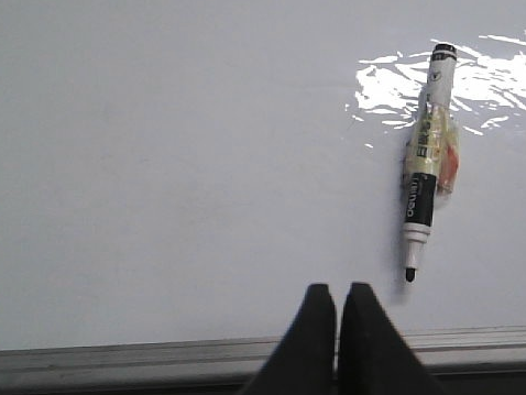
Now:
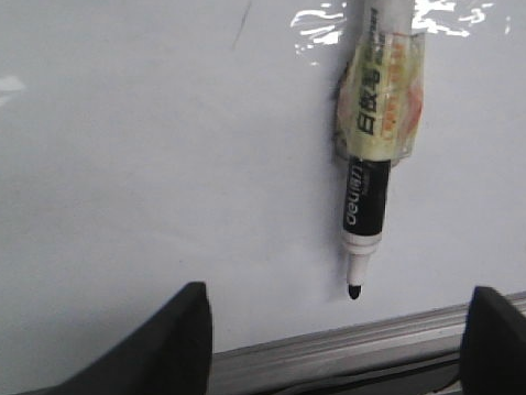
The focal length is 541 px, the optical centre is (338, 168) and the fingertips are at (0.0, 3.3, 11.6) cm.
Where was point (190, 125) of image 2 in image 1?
[315, 167]
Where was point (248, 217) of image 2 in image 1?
[341, 228]
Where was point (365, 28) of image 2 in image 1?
[423, 106]
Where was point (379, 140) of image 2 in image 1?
[429, 161]
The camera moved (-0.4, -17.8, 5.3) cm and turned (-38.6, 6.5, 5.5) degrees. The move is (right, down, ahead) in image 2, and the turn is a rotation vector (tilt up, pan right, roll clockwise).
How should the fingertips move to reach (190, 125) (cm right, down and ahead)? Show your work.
Match in image 1: (315, 167)
Lens distortion: small
Without the rotation = (315, 167) rotated by (38.6, -6.5, -5.5) degrees = (213, -261)
Parallax in y = -261 - 125 = -386 px
Pixels from centre = -261 - 168 = -429 px
Depth = (focal length * move down - pixels from centre * move ahead) / parallax = (541 * (-17.8) - (-429) * 5.3) / (-386) = (-9629.8 - (-2273.7)) / (-386) = -7356.1 / (-386) = 19.1 cm
Right of the camera = (x - centre x) * depth / focal length = (190 - 338) * 19.1 / 541 = -5.2 cm
Down from the camera = (y - centre y) * depth / focal length = (125 - 168) * 19.1 / 541 = -1.5 cm
From the fingertips = (right, down, depth) - fingertips = (-5.2, -1.5, 19.1) - (0.0, 3.3, 11.6) = (-5.2, -4.8, 7.5) cm
Would the fingertips close on that exact spot? no
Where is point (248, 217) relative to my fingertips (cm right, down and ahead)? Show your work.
Match in image 1: (341, 228)
Lens distortion: small
Without the rotation = (341, 228) rotated by (38.6, -6.5, -5.5) degrees = (258, -172)
Parallax in y = -172 - 217 = -389 px
Pixels from centre = -172 - 168 = -340 px
Depth = (focal length * move down - pixels from centre * move ahead) / parallax = (541 * (-17.8) - (-340) * 5.3) / (-389) = (-9629.8 - (-1802)) / (-389) = -7827.8 / (-389) = 20.1 cm
Right of the camera = (x - centre x) * depth / focal length = (248 - 338) * 20.1 / 541 = -3.3 cm
Down from the camera = (y - centre y) * depth / focal length = (217 - 168) * 20.1 / 541 = 1.8 cm
From the fingertips = (right, down, depth) - fingertips = (-3.3, 1.8, 20.1) - (0.0, 3.3, 11.6) = (-3.3, -1.5, 8.5) cm
Would the fingertips close on that exact spot? no
